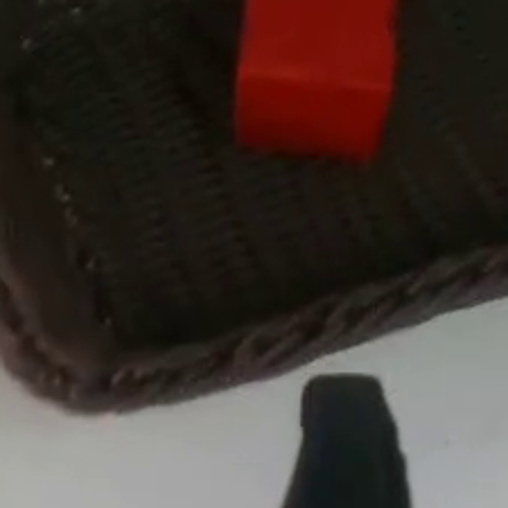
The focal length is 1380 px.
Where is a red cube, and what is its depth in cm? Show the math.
Pixel: (317, 59)
Opposite edges: (240, 50), (397, 65)
Span in the image = √((397 - 240)² + (65 - 50)²) = 158 px
Real span ≈ 5.1 cm
Distance from the camera = focal length · real span / span in the image = 1380 · 5.1 / 158 = 44.5 cm
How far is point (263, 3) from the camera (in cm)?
45.6
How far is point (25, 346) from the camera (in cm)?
39.1
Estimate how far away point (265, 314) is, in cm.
45.9
